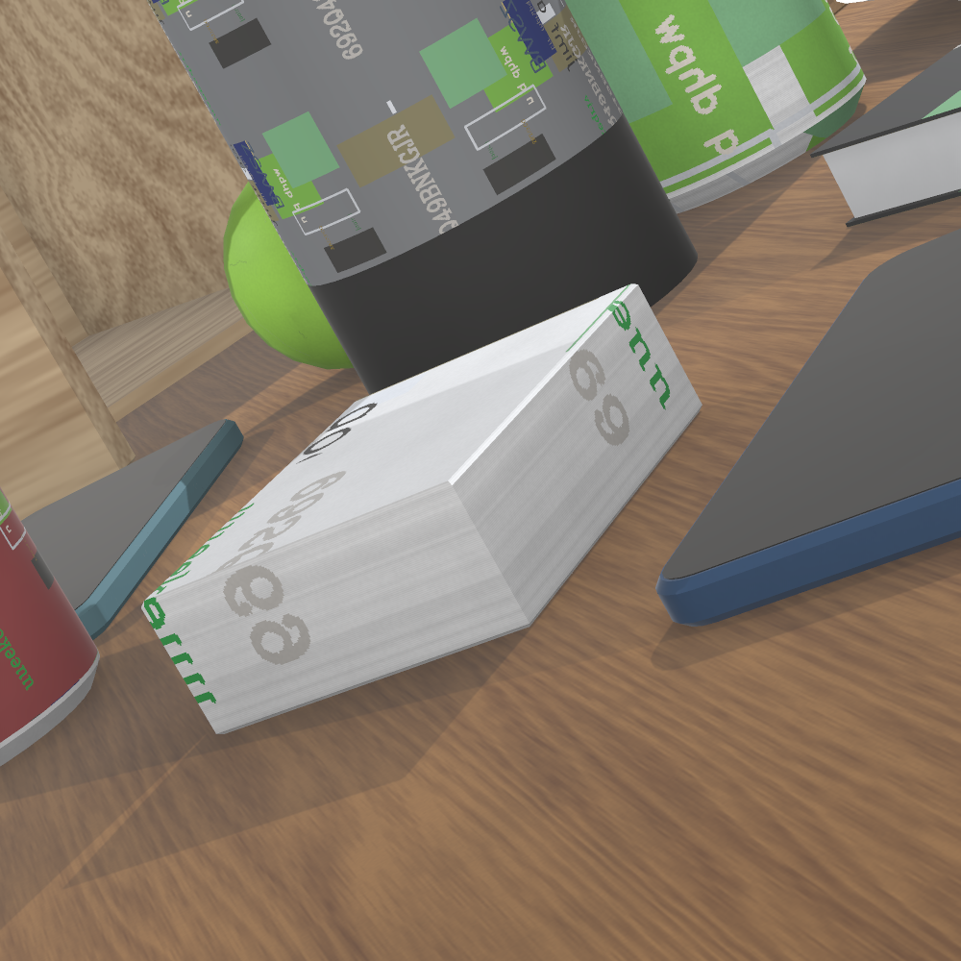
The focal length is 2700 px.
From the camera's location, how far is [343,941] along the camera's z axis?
0.359 metres

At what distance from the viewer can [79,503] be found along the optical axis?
74.5 centimetres

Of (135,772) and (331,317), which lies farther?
(331,317)

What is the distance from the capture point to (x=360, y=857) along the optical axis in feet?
1.266

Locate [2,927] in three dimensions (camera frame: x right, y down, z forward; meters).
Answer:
(-0.079, 0.074, 0.444)

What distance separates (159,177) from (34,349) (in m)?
0.275

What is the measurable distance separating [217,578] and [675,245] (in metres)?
0.215

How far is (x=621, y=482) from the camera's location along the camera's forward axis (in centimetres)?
48.6

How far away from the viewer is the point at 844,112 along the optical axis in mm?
722

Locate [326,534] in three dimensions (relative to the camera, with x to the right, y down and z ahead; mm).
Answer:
(-26, 9, 455)

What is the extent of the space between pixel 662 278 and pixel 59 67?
1.573 ft

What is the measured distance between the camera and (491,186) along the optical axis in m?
0.619

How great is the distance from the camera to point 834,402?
0.446 meters

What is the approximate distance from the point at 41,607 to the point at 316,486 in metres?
0.092

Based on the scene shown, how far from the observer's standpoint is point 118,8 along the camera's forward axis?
100.6 centimetres

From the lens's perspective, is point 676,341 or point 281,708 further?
point 676,341

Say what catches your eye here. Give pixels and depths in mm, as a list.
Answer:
- phone [128,521]: 680 mm

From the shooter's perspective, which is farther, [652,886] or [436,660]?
[436,660]
